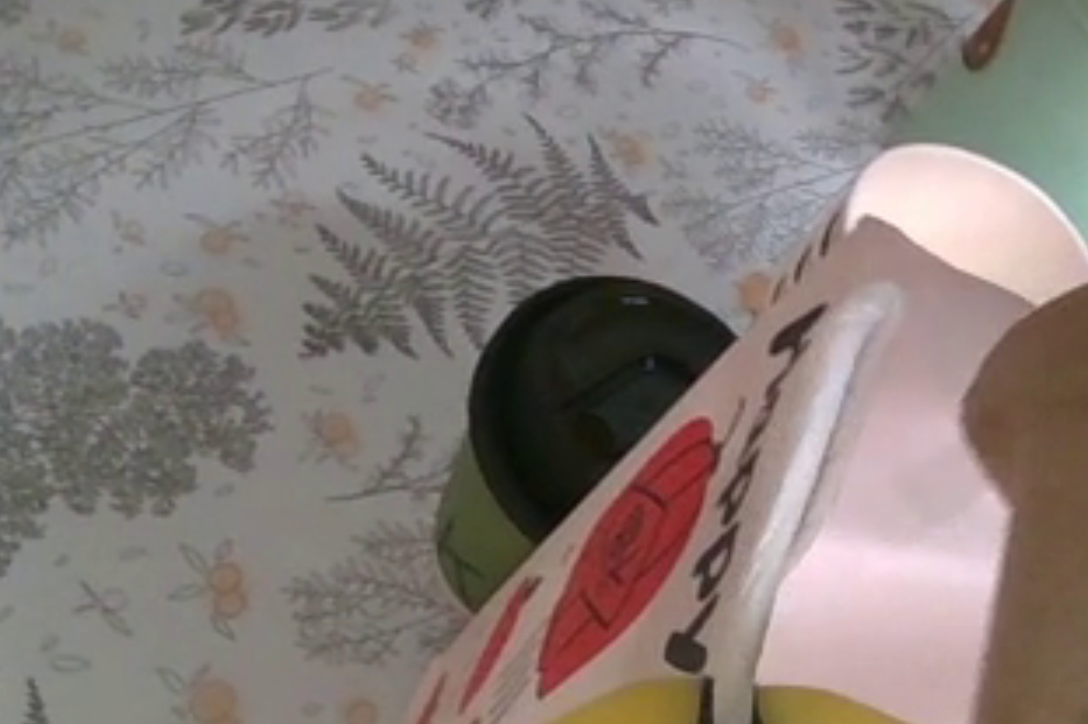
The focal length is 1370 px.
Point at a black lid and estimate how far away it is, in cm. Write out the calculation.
Pixel: (592, 358)
Edges: (480, 472), (663, 289)
Apparent span = √((663 - 480)² + (472 - 289)²) = 259 px
Real span ≈ 7.2 cm
Depth = focal length × real span / apparent span = 1370 × 7.2 / 259 = 38.1 cm
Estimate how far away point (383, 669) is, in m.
0.42
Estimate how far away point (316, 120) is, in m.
0.52
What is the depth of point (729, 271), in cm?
55.7
